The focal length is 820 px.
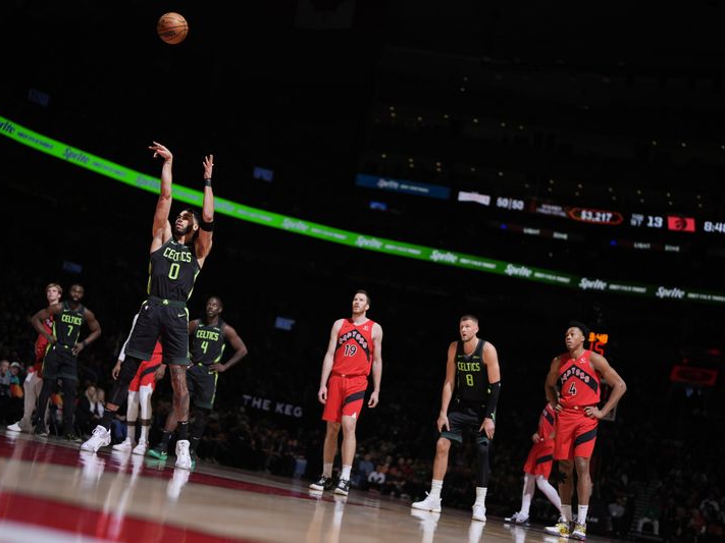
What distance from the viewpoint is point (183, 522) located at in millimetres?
3498

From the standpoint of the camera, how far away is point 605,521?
1633cm

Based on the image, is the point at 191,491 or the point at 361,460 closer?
the point at 191,491

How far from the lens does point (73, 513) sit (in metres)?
3.13

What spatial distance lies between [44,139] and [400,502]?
61.4 feet

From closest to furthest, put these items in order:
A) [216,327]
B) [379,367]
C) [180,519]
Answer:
[180,519] < [379,367] < [216,327]

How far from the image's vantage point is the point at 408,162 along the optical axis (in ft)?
114

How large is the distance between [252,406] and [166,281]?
712 inches

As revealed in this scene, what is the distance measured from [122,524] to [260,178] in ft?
93.6

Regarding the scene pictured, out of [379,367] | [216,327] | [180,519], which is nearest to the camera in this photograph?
[180,519]

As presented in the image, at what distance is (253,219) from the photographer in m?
29.5

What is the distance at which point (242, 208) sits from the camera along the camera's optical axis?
29.3m

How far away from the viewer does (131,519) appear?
3304mm

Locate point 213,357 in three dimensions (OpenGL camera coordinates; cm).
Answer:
(-206, -118, -1140)

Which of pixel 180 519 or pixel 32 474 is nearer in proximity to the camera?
pixel 180 519

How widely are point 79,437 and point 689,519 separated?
13.4m

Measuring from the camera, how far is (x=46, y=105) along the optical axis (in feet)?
86.3

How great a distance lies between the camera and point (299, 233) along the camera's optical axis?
30.3 m

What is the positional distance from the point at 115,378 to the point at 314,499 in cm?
288

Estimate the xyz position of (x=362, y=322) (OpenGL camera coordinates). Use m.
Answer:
(0.00, -0.59, -9.47)

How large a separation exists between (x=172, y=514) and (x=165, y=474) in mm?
3065

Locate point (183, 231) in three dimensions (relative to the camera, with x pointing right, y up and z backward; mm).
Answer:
(-1725, 382, -7927)
